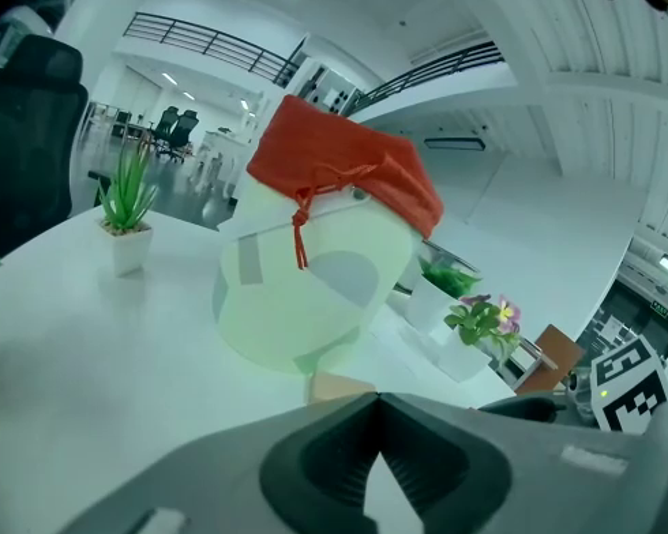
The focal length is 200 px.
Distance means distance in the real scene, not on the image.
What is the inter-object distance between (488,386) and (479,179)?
9.944 feet

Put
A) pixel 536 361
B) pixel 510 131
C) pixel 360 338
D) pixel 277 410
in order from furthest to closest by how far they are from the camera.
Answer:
pixel 510 131 → pixel 536 361 → pixel 360 338 → pixel 277 410

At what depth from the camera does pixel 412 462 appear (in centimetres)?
6.1

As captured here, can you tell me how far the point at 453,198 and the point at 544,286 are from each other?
1.757 meters

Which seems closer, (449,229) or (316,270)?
(316,270)

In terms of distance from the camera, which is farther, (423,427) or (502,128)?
(502,128)

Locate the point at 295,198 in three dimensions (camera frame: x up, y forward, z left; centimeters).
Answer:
(3.9, 11.6, 2.2)

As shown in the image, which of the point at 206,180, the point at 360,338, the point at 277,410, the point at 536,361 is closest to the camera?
the point at 277,410

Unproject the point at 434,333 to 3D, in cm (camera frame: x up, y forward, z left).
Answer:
(-14.2, 39.2, -21.4)

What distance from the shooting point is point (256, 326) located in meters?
0.154

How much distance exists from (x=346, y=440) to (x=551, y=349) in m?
2.190

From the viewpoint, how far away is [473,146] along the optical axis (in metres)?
2.039

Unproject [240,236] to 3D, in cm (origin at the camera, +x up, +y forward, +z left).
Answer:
(2.3, 15.0, 6.9)

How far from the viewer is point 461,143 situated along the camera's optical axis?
7.111 feet

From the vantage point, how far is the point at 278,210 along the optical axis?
13.0 cm

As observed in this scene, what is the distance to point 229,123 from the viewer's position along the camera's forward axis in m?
3.839

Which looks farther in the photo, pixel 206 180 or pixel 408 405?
pixel 206 180

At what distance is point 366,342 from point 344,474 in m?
0.210

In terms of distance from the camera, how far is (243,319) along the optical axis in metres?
0.158

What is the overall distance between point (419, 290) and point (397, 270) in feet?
0.826

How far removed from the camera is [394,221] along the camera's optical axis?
0.132 meters

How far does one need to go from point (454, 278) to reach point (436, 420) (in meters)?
0.326

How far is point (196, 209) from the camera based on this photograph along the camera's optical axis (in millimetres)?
1981
